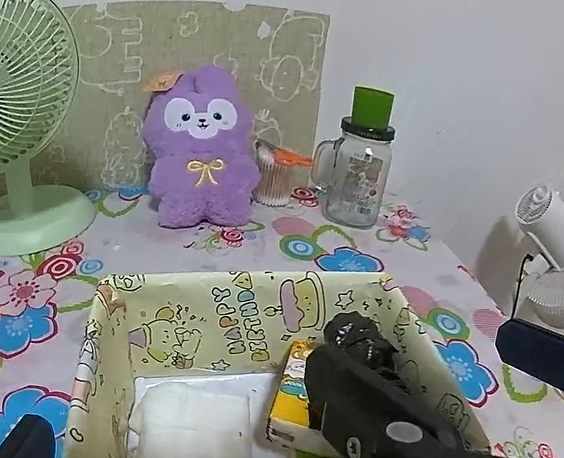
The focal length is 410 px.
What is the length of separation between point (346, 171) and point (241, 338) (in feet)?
1.07

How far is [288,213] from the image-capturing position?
1.889ft

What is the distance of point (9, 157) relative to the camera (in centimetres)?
35.2

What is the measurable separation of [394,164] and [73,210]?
0.52 metres

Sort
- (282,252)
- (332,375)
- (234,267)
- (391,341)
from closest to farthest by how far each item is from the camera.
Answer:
(332,375)
(391,341)
(234,267)
(282,252)

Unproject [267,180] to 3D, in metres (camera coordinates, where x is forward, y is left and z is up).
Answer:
(0.571, 0.019, 0.068)

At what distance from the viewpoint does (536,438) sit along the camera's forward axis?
0.28 metres

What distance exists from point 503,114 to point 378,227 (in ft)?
1.30

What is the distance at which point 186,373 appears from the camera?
0.27 meters

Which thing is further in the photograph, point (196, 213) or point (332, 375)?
point (196, 213)

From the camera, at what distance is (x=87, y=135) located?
0.55 m

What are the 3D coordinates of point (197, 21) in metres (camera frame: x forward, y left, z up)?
(0.518, 0.105, 0.298)

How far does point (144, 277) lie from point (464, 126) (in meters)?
0.67

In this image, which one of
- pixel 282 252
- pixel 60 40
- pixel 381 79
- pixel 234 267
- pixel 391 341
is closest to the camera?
pixel 391 341

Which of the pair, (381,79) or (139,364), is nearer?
(139,364)

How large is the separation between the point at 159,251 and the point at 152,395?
23.8 centimetres

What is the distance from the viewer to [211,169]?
1.605 ft

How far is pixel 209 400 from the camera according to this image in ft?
0.78

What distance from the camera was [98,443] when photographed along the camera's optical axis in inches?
6.12

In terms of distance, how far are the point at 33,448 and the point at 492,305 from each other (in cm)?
49.4

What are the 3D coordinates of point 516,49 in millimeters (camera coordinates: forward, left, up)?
(642, -457, 360)

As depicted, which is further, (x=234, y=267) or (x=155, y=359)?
(x=234, y=267)

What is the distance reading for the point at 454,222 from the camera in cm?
79.7
